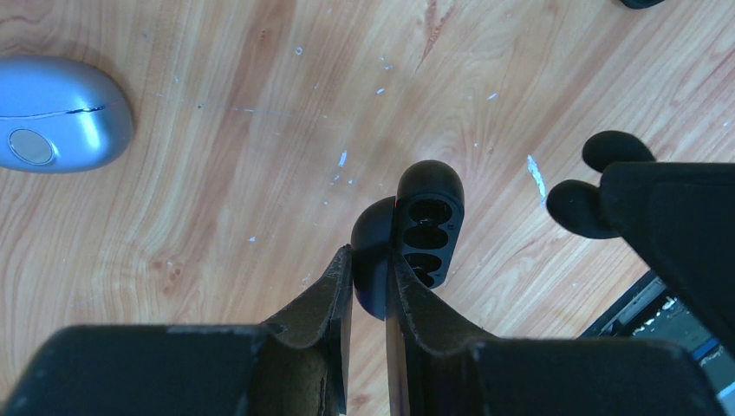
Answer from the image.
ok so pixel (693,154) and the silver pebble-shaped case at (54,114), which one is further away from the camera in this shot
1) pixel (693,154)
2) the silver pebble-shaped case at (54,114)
1

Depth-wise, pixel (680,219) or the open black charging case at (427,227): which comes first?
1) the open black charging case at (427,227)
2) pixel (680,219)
2

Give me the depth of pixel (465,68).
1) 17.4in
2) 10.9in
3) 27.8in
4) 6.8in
4

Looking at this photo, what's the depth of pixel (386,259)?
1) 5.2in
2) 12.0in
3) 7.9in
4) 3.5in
1

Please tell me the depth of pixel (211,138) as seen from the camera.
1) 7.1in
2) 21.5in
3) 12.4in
1

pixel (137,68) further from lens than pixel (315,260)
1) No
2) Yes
1

